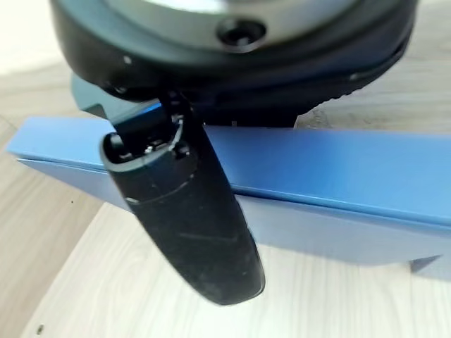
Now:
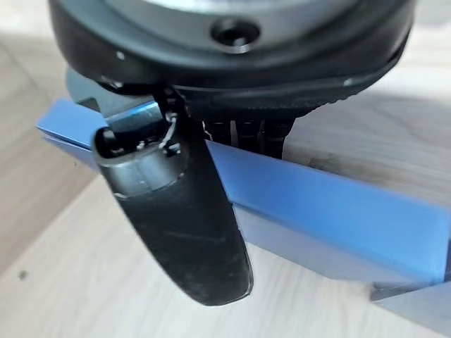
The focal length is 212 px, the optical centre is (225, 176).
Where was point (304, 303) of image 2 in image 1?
[340, 295]
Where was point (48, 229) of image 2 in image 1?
[58, 275]
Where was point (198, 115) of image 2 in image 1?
on the gripper
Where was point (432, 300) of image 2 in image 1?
out of view
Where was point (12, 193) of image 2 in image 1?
[14, 246]
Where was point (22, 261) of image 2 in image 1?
[37, 315]
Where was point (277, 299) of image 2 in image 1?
[309, 297]
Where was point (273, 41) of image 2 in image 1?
moved
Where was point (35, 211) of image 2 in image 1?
[41, 260]
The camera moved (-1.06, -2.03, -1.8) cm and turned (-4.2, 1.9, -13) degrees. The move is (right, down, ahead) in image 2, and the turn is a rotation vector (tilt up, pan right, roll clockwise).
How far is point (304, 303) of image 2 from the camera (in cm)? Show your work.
Same point in image 1: (340, 295)
Lens distortion: small
Corrected for the turn = (340, 295) rotated by (4.2, -1.9, 13) degrees = (301, 294)
Shift in y = 294 - 303 = -9 px, too small to triangulate
Estimated depth ~ 23.6 cm
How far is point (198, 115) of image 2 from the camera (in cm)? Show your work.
Same point in image 1: it moves with the camera, so can't triangulate
Estimated depth ~ 6.9 cm
